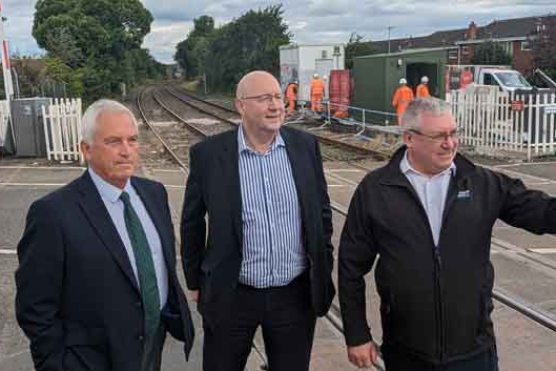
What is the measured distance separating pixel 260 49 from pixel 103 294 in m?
47.9

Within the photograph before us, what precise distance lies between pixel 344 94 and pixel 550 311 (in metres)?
18.6

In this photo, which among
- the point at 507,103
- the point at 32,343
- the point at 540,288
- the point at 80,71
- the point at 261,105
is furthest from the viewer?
the point at 80,71

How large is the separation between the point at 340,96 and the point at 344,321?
2083 cm

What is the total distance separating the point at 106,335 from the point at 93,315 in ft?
0.31

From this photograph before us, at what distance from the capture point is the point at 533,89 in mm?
15751

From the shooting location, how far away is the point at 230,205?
9.58ft

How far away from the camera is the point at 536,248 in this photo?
6.56 metres

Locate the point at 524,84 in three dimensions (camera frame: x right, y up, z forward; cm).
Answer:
(907, 370, 2221)

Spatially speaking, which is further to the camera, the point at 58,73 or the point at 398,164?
the point at 58,73

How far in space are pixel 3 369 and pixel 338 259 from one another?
9.01 feet

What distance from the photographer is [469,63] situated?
4729 centimetres

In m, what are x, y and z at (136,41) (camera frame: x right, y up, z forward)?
(-12.50, 12.68, 53.62)

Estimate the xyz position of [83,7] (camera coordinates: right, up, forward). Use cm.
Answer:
(-1572, 1436, 4922)

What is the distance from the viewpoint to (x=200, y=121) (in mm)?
26627

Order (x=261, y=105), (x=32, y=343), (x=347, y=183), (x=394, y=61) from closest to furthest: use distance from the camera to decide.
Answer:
(x=32, y=343)
(x=261, y=105)
(x=347, y=183)
(x=394, y=61)

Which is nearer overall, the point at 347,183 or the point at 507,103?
the point at 347,183

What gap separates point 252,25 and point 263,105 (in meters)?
48.2

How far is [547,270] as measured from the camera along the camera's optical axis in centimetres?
579

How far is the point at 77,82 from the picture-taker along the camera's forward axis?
31888 millimetres

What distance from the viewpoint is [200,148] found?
10.1ft

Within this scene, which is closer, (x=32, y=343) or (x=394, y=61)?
(x=32, y=343)

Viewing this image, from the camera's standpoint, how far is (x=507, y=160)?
43.0 ft
